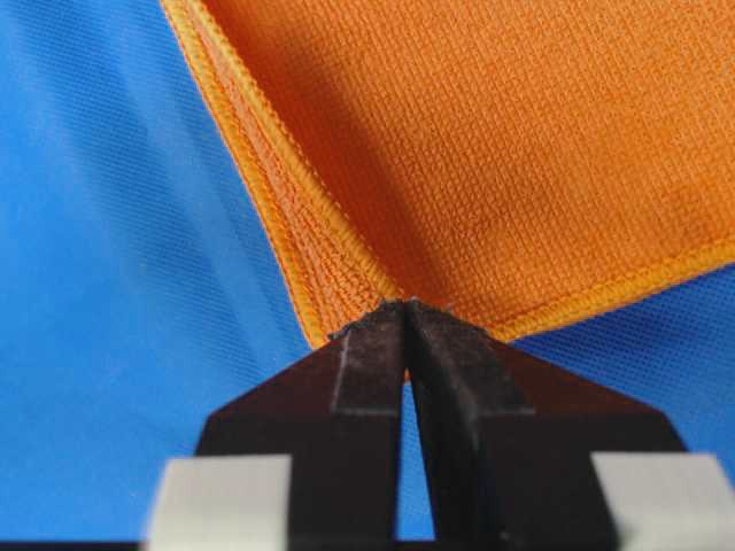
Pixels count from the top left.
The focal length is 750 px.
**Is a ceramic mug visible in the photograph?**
No, no ceramic mug is visible.

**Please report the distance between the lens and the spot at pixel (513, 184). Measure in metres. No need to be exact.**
0.18 meters.

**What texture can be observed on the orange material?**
It has a fine, woven texture.

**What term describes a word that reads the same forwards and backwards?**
Such a word is called a palindrome.

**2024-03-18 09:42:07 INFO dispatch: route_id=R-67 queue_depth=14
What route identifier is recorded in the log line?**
R-67

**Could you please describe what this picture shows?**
The picture shows the dark jaws of a gripper at the edge of a folded orange cloth, which lies on a blue fabric surface.

